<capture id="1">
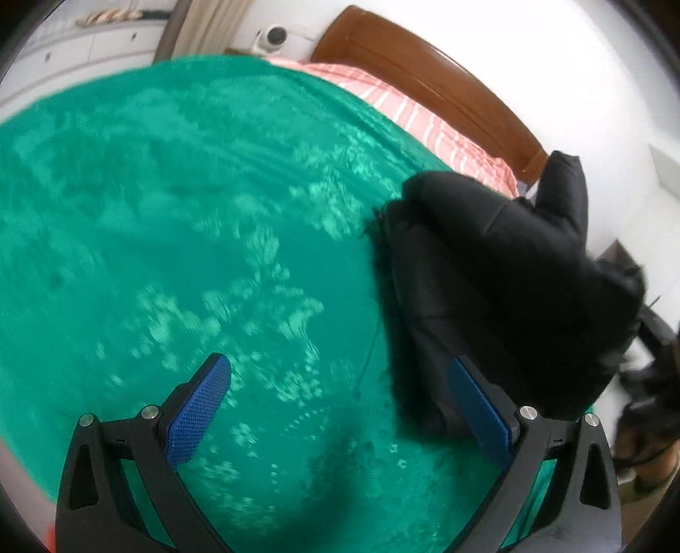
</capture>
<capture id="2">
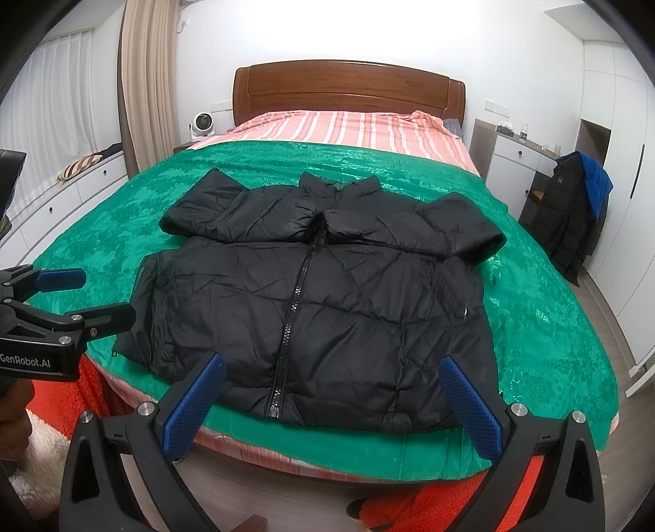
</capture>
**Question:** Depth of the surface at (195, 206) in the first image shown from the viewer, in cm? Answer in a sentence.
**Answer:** I'd estimate 19.7 centimeters.

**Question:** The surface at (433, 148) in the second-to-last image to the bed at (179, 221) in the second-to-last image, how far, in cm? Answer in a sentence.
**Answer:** It's about 133.0 centimeters.

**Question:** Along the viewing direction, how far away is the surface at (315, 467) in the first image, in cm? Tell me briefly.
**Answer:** Close to 13.6 centimeters.

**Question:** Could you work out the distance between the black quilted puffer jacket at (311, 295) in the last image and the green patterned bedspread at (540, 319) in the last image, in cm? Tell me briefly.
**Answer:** Estimated: 40.9 centimeters.

